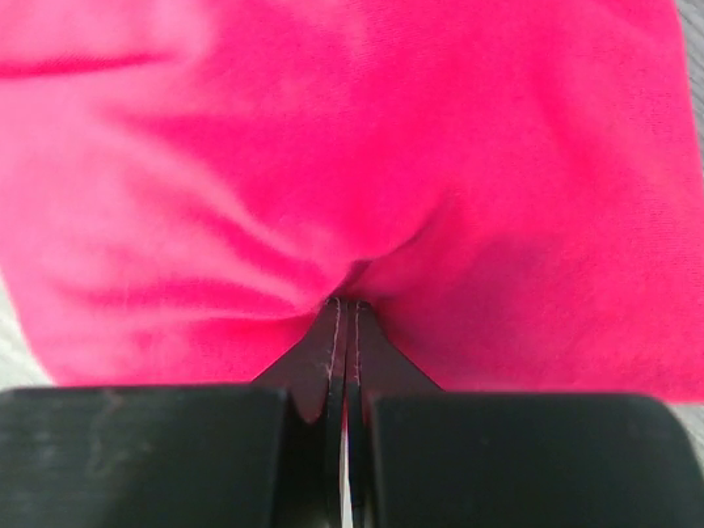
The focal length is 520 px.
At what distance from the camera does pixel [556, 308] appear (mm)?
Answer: Close to 136 millimetres.
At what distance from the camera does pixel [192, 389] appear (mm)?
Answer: Close to 36 millimetres.
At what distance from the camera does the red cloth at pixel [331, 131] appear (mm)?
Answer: Close to 124 millimetres.
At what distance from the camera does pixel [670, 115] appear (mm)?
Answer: Close to 129 millimetres.
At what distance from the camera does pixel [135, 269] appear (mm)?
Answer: Close to 138 millimetres.
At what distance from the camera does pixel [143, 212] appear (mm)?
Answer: Close to 132 millimetres.
